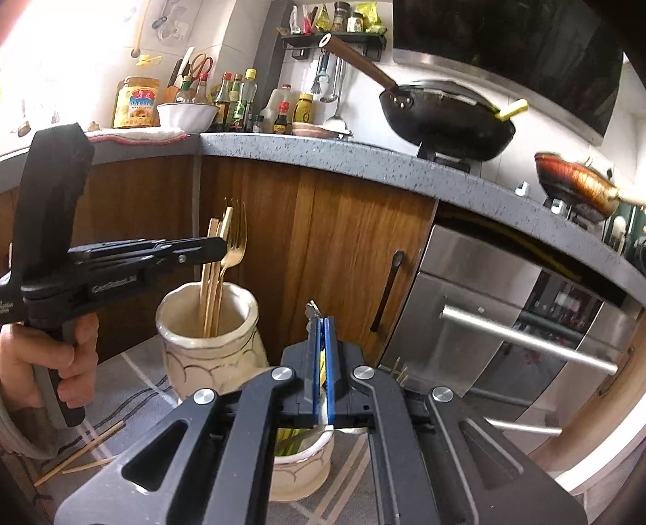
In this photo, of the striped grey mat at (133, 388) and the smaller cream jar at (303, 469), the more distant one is the striped grey mat.
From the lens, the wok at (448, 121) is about 15.4 inches away.
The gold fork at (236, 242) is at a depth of 8.4 inches.
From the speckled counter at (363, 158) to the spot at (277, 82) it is 34.2 inches.
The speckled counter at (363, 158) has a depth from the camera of 12.2 inches.
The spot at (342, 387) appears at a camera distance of 3.0 inches.
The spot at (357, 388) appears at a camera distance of 3.0 inches.
